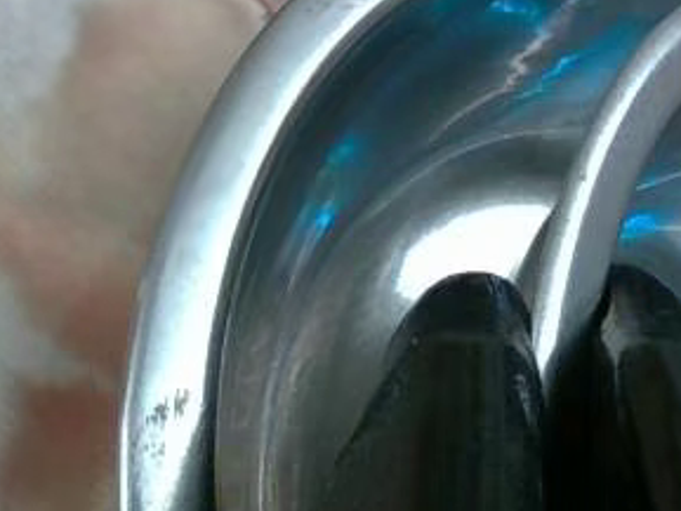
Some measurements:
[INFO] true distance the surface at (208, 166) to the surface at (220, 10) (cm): 5.7
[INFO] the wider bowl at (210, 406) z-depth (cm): 9.8
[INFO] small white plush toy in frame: No
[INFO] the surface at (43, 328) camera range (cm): 13.1
